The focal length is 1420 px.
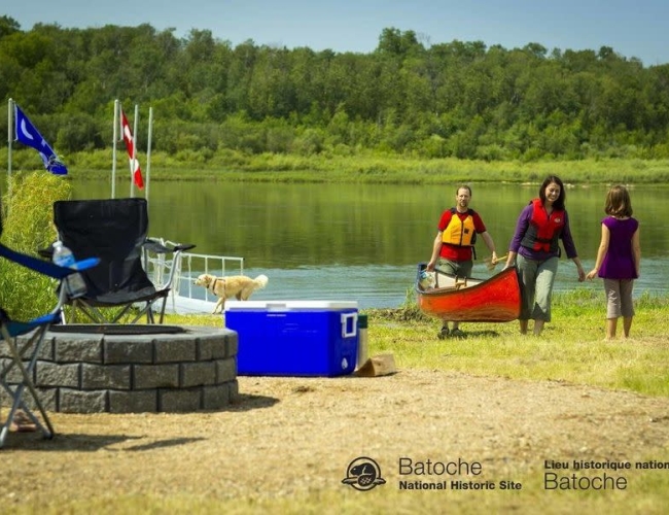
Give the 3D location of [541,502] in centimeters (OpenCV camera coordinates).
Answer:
(78, 92, 537)

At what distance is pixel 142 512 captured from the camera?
5078mm

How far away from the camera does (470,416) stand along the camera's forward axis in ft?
22.4

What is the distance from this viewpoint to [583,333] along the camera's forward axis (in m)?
12.5

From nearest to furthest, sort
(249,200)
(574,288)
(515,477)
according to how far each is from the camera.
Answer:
(515,477) → (574,288) → (249,200)

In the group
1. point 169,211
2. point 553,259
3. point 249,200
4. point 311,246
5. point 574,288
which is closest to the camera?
point 553,259

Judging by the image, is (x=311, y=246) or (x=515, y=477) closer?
(x=515, y=477)

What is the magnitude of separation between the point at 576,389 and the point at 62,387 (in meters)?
2.82

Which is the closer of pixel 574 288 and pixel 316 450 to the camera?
pixel 316 450

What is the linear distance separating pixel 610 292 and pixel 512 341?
949 millimetres

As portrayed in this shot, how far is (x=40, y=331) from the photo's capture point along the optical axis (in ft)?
20.8

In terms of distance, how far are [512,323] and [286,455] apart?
926 centimetres

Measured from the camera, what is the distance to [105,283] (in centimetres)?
966

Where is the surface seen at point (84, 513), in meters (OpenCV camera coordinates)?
(-0.90, 0.92, 5.09)

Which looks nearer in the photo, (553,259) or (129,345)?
(129,345)

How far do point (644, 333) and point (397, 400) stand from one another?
17.4ft

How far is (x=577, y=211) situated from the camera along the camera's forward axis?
58062 millimetres

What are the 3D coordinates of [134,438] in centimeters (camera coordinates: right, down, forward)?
(-91, 82, 642)

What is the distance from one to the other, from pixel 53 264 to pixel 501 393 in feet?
8.51

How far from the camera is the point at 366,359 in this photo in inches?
351

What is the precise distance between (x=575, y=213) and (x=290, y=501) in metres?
51.9

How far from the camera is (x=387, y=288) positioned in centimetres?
2436

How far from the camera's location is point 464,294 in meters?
12.5
